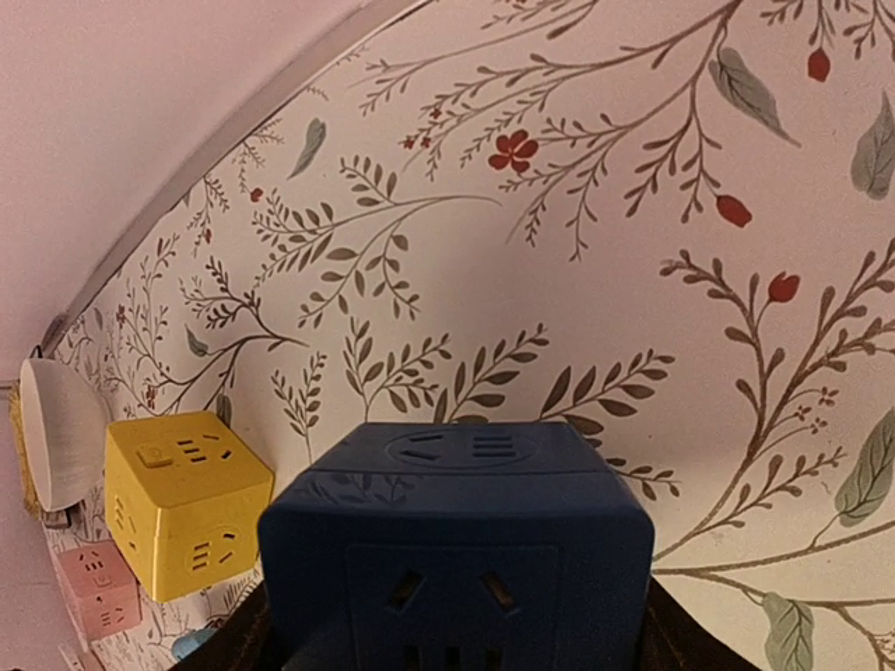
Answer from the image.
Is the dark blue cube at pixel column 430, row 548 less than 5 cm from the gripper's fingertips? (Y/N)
Y
